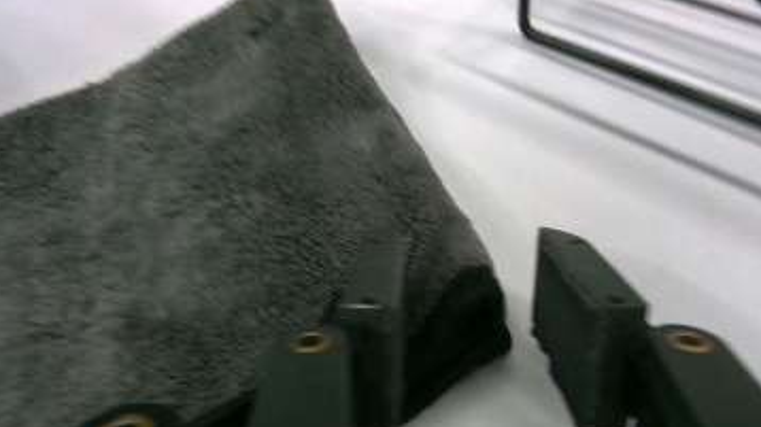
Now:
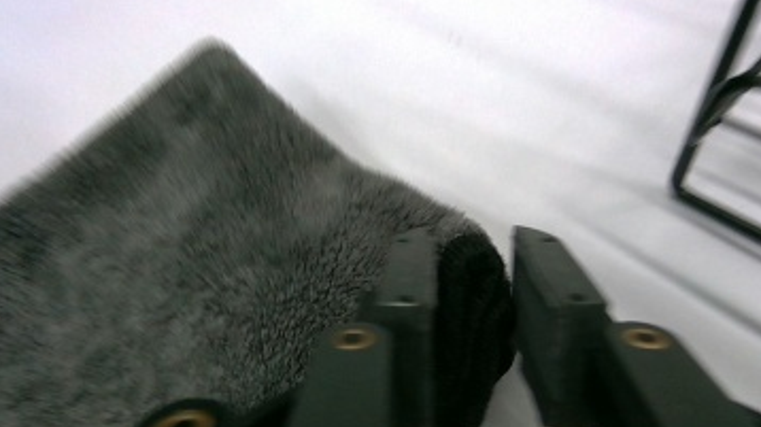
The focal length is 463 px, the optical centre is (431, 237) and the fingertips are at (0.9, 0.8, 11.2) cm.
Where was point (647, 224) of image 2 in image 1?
[504, 58]
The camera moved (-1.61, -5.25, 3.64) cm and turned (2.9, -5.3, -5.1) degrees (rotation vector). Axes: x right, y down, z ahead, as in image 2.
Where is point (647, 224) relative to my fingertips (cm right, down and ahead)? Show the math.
In image 1: (504, 58)
Lens distortion: small
Without the rotation = (504, 58) rotated by (-2.9, 5.3, 5.1) degrees = (562, 90)
Disparity in y = 90 − 224 = -134 px
Pixels from centre = 90 − 237 = -147 px
Depth = (focal length × move down − pixels from centre × move ahead) ÷ disparity = (463 × (-5.25) − (-147) × 3.64) ÷ (-134) = (-2430.75 − (-535.08)) ÷ (-134) = -1895.67 ÷ (-134) = 14.1 cm
Right of the camera = (x − centre x) × depth ÷ focal length = (647 − 431) × 14.1 ÷ 463 = 6.6 cm
Down from the camera = (y − centre y) × depth ÷ focal length = (224 − 237) × 14.1 ÷ 463 = -0.4 cm
Offset = (right, down, depth) − fingertips = (6.6, -0.4, 14.1) − (0.9, 0.8, 11.2) = (5.7, -1.2, 2.9) cm
Is that point where the fingertips would close? no
